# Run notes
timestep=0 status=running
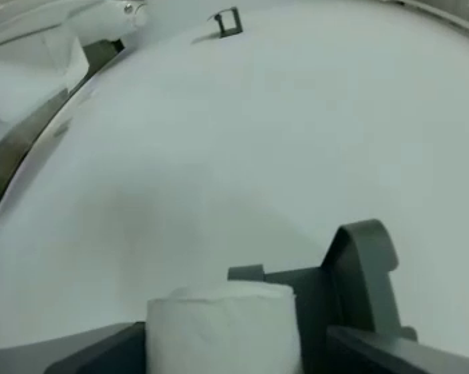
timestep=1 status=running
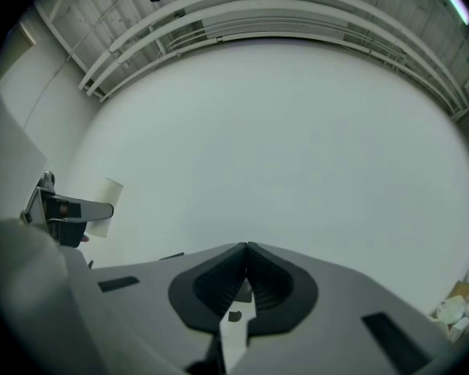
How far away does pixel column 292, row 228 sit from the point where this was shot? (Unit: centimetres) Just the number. 24.1
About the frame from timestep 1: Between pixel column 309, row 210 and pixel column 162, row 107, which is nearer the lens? pixel column 309, row 210
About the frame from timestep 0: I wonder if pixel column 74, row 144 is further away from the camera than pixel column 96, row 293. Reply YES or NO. YES.
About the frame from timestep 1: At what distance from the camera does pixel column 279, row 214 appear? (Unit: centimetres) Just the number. 25.7
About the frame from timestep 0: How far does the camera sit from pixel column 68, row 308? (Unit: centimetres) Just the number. 20.3
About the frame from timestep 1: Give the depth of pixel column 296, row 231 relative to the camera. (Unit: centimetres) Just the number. 23.7
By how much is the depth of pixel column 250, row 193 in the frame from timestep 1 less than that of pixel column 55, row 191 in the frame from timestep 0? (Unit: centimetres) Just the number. 10.8
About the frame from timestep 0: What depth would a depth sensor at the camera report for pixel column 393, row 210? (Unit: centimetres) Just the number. 20.7
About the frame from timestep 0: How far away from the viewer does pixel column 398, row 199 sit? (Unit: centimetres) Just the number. 21.5
